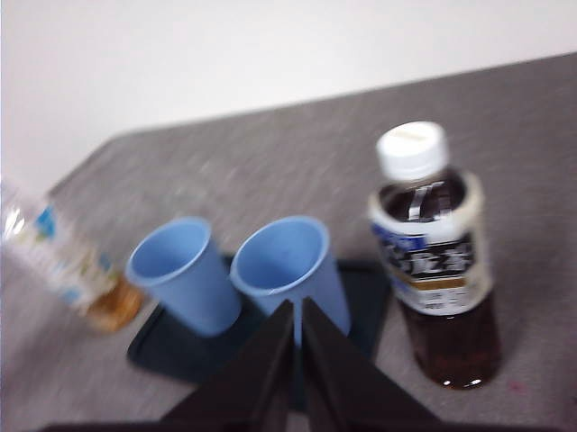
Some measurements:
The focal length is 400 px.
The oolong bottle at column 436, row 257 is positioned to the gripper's right.
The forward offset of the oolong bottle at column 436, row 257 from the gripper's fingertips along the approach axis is 10 cm.
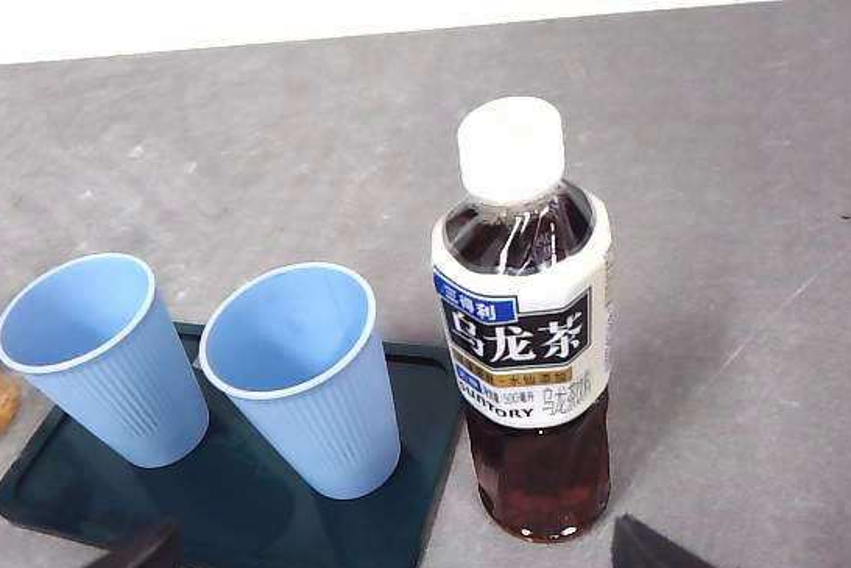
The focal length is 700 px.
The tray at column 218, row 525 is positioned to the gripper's left.
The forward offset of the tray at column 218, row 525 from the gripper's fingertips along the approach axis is 22 cm.
